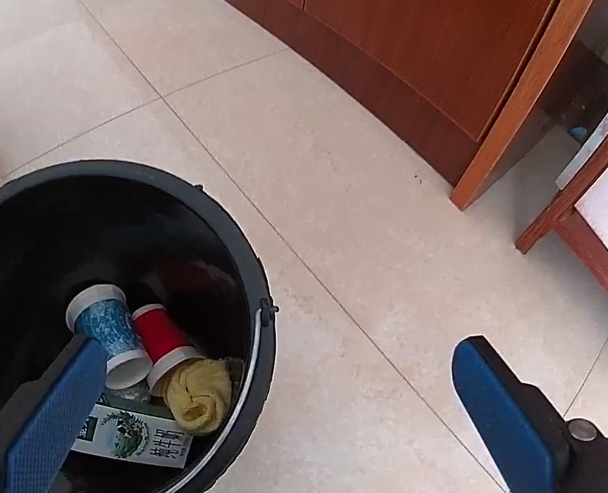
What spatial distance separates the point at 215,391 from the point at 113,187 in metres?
0.21

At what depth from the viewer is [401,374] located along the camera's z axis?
1.542 ft

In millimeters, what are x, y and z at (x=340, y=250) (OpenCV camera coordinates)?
(48, 5, 541)

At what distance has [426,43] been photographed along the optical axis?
49.8cm

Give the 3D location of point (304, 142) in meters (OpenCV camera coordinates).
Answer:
(0.002, -0.160, 0.628)

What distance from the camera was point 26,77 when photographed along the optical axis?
2.083 feet

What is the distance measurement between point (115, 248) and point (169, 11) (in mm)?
697

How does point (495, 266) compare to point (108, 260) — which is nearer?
point (108, 260)

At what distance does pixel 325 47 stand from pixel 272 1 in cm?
15.9

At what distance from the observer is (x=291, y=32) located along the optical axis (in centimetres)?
71.3

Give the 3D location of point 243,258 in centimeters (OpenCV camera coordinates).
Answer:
(-3.6, 0.7, 24.6)

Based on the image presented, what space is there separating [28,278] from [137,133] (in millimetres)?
358

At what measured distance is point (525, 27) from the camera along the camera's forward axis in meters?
0.37

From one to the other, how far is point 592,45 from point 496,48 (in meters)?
0.20

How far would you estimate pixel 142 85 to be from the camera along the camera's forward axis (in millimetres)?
650

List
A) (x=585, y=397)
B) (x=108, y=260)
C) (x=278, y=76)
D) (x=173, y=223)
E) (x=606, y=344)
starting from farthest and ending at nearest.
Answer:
(x=278, y=76) → (x=606, y=344) → (x=585, y=397) → (x=108, y=260) → (x=173, y=223)

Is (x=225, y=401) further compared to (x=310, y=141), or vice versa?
(x=310, y=141)

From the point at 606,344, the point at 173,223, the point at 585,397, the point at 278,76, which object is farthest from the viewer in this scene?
the point at 278,76

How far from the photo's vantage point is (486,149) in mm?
509

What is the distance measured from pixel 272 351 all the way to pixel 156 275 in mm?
211

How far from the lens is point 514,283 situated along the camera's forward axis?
1.816 feet

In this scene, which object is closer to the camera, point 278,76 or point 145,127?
point 145,127

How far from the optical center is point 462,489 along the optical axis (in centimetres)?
40.5
